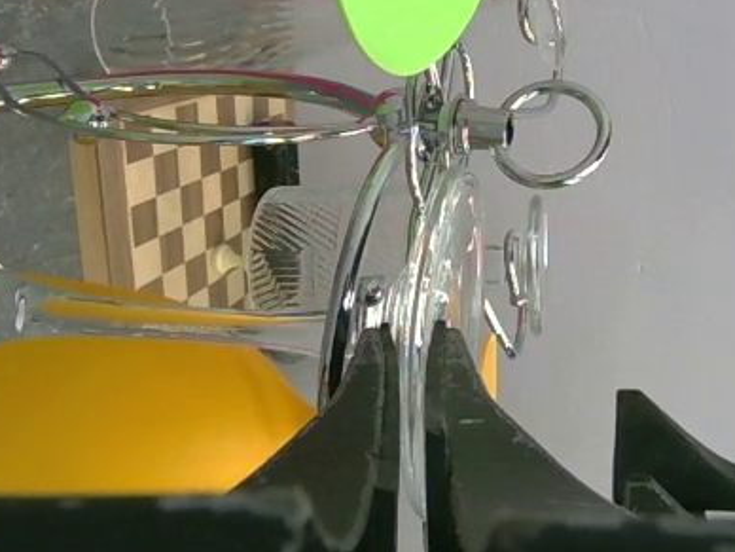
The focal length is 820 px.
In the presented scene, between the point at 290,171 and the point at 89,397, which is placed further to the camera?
the point at 290,171

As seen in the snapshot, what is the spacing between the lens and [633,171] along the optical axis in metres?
0.75

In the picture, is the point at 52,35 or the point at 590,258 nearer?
the point at 52,35

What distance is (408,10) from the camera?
5.57 inches

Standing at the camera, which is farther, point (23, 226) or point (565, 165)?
point (565, 165)

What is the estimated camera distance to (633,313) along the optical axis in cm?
77.5

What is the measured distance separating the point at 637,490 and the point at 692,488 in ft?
0.10

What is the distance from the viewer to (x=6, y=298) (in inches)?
10.82

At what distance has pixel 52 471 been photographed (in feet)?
0.83

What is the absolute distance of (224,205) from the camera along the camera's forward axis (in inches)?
27.83

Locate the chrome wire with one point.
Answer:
[550, 133]

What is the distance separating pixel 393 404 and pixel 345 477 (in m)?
0.02

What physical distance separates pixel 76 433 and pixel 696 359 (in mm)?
646

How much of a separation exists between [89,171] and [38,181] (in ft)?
0.12

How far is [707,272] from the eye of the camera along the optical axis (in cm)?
74.5

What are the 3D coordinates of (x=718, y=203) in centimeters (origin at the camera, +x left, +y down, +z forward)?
(-32.4, -6.6, 73.2)

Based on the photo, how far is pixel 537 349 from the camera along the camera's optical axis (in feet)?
2.67

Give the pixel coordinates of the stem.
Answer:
(161, 321)

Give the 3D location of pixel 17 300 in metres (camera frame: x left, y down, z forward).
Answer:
(0.113, 0.008, 0.275)
